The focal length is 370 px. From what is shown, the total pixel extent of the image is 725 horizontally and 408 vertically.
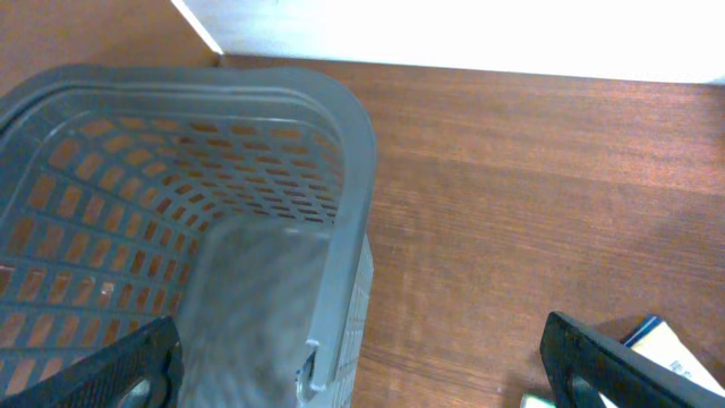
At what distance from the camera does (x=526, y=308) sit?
41.5 cm

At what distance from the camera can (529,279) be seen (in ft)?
1.39

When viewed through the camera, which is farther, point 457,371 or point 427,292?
point 427,292

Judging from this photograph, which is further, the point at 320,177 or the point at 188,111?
the point at 320,177

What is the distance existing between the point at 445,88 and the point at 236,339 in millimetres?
442

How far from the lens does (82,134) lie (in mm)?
305

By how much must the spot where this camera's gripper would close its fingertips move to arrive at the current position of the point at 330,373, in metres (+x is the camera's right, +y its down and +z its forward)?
(-0.015, 0.043, 0.072)

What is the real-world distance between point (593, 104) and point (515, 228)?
201mm

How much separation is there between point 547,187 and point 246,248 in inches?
15.61

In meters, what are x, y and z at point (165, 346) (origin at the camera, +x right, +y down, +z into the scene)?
(-0.048, 0.034, 0.089)

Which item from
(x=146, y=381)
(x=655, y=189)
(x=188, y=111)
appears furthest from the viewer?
(x=655, y=189)

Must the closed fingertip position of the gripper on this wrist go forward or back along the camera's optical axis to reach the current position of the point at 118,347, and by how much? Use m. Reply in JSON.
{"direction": "back", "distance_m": 0.021}

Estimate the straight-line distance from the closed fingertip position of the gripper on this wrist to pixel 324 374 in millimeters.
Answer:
85

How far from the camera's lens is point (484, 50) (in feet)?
1.65

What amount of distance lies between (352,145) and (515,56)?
1.318 feet

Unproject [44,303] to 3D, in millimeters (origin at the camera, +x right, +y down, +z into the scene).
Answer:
(-268, 82, 306)

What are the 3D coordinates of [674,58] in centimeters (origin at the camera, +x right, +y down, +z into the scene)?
(37.7, -17.8, 44.2)

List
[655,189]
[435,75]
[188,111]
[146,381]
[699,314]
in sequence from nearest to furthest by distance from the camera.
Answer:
[146,381], [188,111], [699,314], [655,189], [435,75]

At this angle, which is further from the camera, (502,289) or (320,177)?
(502,289)

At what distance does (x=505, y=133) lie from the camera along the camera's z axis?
0.49 metres

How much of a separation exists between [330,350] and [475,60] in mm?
481

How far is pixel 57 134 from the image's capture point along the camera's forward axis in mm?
290

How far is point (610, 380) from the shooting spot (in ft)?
0.23

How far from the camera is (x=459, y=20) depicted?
0.47 meters

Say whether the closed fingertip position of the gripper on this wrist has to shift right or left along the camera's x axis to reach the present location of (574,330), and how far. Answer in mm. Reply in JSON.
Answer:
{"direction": "right", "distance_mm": 49}

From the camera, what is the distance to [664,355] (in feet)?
1.16

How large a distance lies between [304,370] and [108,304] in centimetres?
30.6
